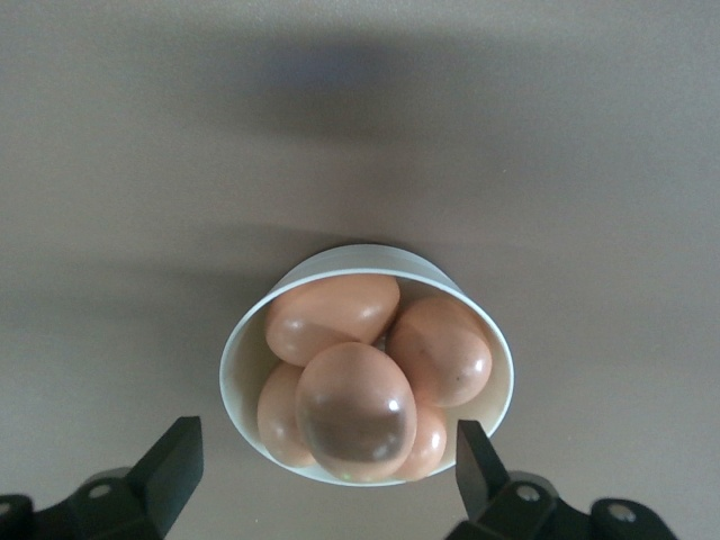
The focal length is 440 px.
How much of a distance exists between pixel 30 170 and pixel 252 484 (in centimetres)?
21.8

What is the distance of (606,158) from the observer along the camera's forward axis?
0.181m

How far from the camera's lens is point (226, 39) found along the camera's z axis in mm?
159

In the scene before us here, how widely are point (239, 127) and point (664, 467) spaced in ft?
1.050

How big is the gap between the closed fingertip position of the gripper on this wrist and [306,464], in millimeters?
42

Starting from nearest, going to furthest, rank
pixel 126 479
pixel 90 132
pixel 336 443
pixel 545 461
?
pixel 126 479 < pixel 336 443 < pixel 90 132 < pixel 545 461

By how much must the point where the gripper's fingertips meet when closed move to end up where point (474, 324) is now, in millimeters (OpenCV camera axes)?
(56, -38, 12)

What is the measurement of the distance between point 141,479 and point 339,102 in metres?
0.142

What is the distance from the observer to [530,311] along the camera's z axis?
21.7 cm

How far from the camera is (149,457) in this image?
12.2 cm

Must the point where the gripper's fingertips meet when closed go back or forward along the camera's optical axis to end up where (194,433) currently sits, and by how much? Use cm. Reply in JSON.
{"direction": "back", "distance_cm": 2.1}

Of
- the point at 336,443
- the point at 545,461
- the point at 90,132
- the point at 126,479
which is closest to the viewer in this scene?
the point at 126,479

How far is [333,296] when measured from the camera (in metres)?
0.169

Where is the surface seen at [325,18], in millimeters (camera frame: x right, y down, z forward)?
(-13, -92, 156)

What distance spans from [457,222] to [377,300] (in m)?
0.053

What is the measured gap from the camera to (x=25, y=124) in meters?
0.173

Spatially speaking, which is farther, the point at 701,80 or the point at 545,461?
the point at 545,461

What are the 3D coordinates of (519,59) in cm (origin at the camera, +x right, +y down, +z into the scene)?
(5.9, -8.0, 16.3)

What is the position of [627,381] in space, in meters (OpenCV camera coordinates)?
(0.147, 0.061, 0.241)

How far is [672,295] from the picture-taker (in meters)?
0.213

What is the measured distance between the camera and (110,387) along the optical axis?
24.1 centimetres

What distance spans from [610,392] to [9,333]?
32.5 cm

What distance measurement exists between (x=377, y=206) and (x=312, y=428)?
0.095m

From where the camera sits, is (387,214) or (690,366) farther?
(690,366)

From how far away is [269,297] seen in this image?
0.525 feet

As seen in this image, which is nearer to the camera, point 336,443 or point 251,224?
point 336,443

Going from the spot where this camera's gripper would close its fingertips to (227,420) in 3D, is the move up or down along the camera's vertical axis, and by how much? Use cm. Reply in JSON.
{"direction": "down", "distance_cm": 2.7}
